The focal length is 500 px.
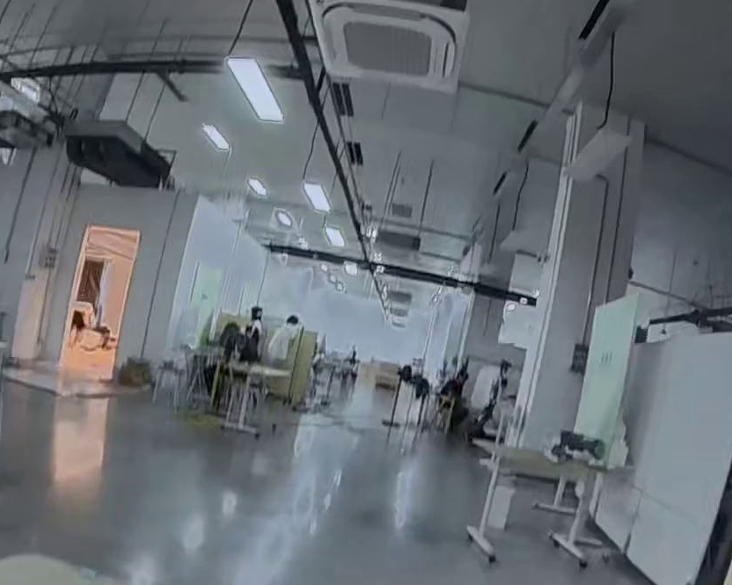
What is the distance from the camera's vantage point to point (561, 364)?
596.5 centimetres

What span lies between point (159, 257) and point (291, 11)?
460.3 cm

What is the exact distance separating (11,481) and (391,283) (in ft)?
20.228

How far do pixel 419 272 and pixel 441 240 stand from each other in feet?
2.786

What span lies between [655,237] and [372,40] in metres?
5.839

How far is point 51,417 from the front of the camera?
13.964ft

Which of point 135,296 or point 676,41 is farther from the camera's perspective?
point 135,296

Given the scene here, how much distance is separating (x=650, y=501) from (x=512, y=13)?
17.021 ft

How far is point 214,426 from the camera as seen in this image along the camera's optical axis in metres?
5.492

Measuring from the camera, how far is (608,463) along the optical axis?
3.361 m

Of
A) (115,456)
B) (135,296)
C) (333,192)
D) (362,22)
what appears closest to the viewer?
(362,22)

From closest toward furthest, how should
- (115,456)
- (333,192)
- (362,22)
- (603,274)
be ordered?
(362,22), (115,456), (603,274), (333,192)

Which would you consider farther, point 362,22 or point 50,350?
point 50,350

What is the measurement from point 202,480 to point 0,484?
1.554 meters

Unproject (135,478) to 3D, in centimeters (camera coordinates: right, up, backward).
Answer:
(-168.4, -127.4, -319.8)

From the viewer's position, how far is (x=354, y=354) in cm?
767.5

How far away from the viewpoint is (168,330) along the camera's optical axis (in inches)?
273.97

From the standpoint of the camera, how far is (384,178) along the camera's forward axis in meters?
8.647

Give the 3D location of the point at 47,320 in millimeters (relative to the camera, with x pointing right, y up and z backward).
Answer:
(-4946, -225, -6863)

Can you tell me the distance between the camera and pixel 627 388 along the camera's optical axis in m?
4.021

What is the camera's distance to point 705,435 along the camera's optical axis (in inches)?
102.65

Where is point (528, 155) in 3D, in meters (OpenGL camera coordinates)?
(2.406, 2.153, -7.265)

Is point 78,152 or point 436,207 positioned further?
point 436,207
